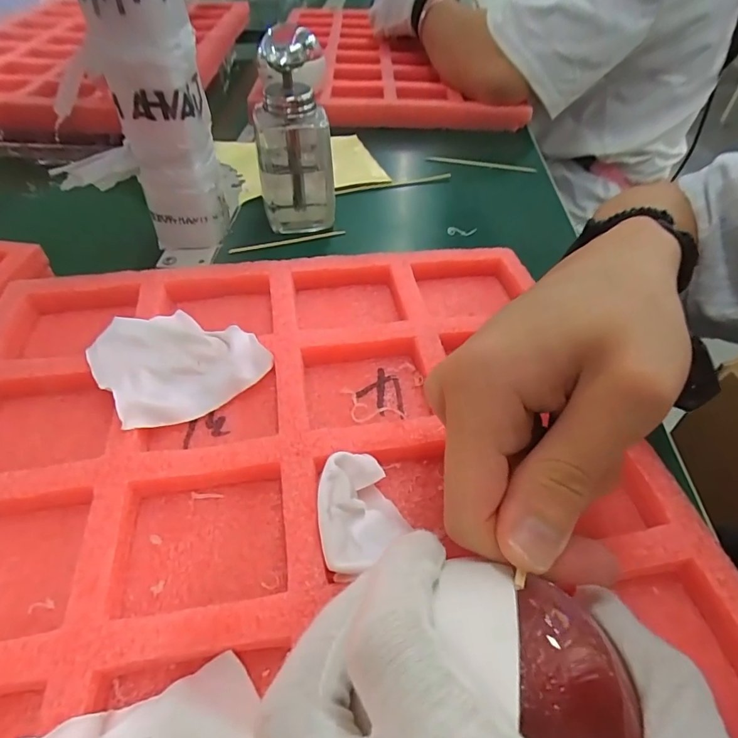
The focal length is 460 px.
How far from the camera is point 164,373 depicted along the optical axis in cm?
24.0

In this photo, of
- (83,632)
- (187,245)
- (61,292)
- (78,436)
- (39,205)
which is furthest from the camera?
(39,205)

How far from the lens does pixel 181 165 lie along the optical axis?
0.32 m

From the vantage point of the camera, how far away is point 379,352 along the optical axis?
267mm

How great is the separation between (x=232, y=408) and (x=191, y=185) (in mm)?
182

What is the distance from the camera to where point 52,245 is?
0.54 m

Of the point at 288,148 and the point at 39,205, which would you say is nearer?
the point at 288,148

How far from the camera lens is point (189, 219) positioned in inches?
13.47

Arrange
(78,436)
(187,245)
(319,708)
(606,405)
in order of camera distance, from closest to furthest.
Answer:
1. (319,708)
2. (606,405)
3. (78,436)
4. (187,245)

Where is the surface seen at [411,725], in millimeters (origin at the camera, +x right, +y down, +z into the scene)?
(8, 68, 87)

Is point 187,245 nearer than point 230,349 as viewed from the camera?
No

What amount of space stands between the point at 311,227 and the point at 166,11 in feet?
0.54

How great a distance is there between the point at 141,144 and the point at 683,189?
0.38 meters

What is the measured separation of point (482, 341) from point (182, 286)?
8.69 inches

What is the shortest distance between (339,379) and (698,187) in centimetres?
28.4

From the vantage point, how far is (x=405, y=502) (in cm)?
21.0

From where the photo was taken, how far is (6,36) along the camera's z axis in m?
0.62

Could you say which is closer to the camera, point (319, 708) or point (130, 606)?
point (319, 708)

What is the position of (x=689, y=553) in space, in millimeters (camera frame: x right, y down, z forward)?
(128, 74, 183)

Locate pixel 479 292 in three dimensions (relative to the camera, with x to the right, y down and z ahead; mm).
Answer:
(76, -53, 316)

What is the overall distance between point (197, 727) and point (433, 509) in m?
0.12

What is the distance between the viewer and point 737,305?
0.978ft

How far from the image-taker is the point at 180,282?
11.37 inches
